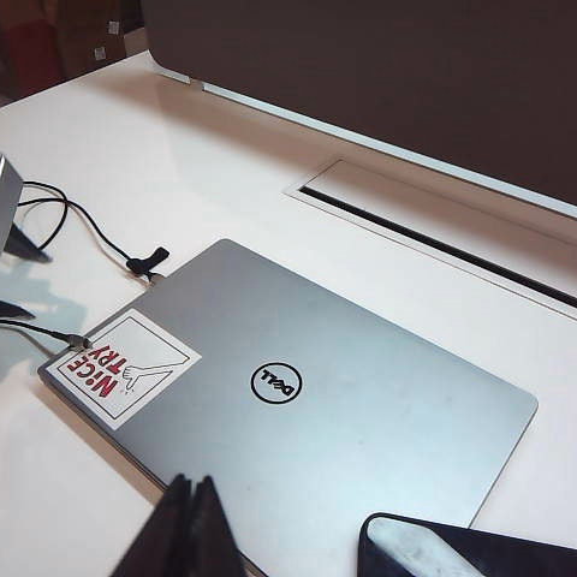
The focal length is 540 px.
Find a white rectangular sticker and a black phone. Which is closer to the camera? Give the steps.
White rectangular sticker: pixel (135, 360), depth: about 45.1 cm
Black phone: pixel (397, 546), depth: about 33.1 cm
Compare the depths: 33.1 < 45.1
Closer: black phone
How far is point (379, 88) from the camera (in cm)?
66.1
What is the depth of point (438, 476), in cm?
36.9
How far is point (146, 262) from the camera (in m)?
0.57
